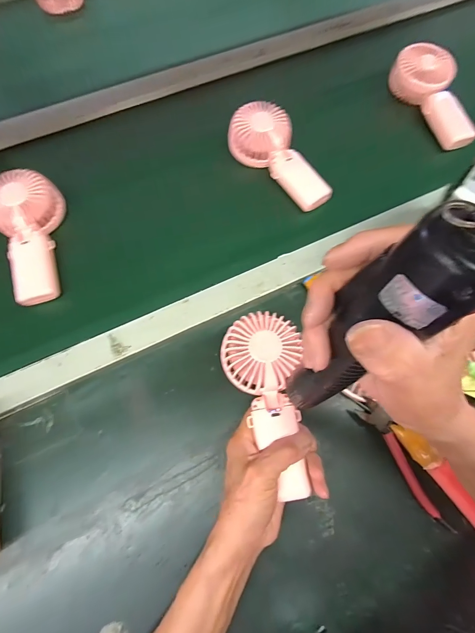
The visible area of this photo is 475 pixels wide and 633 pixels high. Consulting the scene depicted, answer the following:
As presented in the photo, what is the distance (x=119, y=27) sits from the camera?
648mm

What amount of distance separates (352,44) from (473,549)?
0.787 m

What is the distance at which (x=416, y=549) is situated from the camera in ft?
1.038

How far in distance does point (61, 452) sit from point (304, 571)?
0.279m

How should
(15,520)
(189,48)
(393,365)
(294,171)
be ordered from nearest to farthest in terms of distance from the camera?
(393,365) < (15,520) < (294,171) < (189,48)

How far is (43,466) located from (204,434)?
0.172 metres

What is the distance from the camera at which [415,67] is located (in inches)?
18.60

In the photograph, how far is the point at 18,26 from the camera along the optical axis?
564 mm

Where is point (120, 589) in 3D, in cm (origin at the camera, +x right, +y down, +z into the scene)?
(-11.2, 26.1, 29.7)

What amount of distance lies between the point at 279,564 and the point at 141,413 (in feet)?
0.682

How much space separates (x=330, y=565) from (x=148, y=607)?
17.9cm

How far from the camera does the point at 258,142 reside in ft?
1.464

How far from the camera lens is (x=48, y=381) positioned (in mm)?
358

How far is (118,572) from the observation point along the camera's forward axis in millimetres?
301

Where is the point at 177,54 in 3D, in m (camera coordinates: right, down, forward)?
(-0.137, -0.597, 0.708)

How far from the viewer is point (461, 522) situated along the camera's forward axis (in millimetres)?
320

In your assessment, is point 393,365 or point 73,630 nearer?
point 393,365

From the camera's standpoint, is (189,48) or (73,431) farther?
(189,48)

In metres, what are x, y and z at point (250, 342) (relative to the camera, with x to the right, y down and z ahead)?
(0.014, 0.027, 0.323)

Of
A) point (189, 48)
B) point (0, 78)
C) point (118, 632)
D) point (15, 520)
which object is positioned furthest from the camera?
point (189, 48)

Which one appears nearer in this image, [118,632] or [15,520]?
[118,632]

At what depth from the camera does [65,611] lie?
0.292m

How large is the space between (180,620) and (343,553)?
166 mm
